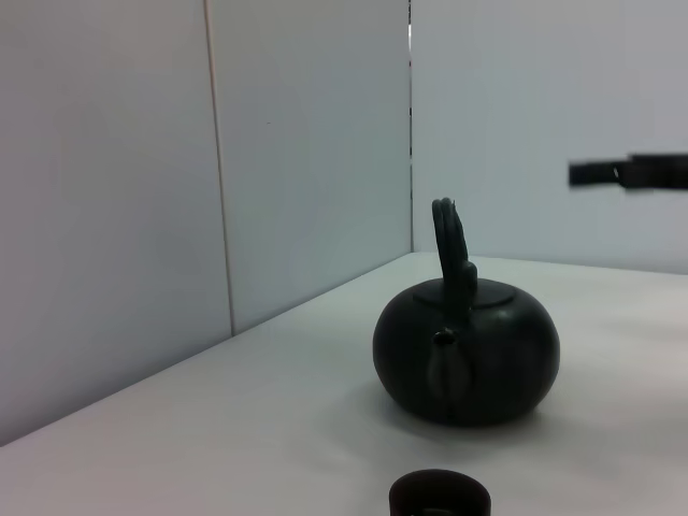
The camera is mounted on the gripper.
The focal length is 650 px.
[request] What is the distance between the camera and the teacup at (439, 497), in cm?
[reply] 35.6 cm
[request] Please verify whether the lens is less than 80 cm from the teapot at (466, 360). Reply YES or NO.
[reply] YES
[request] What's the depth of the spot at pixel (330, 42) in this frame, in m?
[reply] 0.761 m
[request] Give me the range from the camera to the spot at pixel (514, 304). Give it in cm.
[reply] 45.7 cm
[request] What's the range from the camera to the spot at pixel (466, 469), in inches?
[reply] 16.2 in
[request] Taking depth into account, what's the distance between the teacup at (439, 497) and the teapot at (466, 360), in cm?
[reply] 10.3 cm
